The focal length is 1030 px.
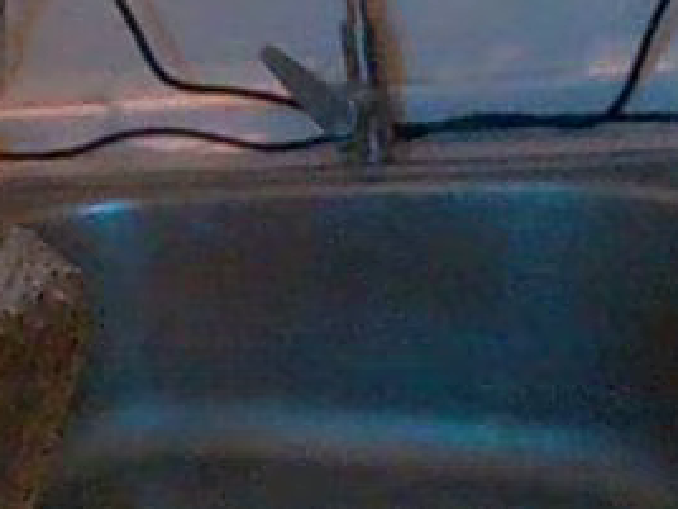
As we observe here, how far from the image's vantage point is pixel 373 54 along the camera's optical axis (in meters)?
0.599

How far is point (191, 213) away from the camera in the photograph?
0.613 m

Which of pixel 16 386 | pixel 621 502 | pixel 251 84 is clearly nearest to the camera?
pixel 16 386

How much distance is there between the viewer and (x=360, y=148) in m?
0.617

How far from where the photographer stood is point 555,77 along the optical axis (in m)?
0.626

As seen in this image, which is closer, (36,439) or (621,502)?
(36,439)

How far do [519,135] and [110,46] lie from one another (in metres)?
0.288

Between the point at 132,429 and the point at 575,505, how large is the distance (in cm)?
27.8

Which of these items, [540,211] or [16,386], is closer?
[16,386]

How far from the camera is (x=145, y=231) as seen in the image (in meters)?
0.623

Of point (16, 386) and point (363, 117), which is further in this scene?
point (363, 117)

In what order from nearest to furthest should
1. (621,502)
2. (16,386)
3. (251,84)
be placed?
1. (16,386)
2. (621,502)
3. (251,84)

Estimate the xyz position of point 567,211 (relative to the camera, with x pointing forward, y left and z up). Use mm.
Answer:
(540, -122, 23)

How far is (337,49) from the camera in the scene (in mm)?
648

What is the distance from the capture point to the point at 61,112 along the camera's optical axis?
28.51 inches

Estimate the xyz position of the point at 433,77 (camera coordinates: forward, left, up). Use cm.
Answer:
(65.0, -6.1, 11.4)

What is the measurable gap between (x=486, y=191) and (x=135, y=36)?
261mm

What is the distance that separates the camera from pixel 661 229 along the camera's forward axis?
1.670ft

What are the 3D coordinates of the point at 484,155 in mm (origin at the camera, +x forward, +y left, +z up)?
(598, -86, 59)

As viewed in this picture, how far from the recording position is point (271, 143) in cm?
67.5

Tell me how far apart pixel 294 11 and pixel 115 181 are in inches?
6.29

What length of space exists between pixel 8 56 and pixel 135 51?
0.326 feet
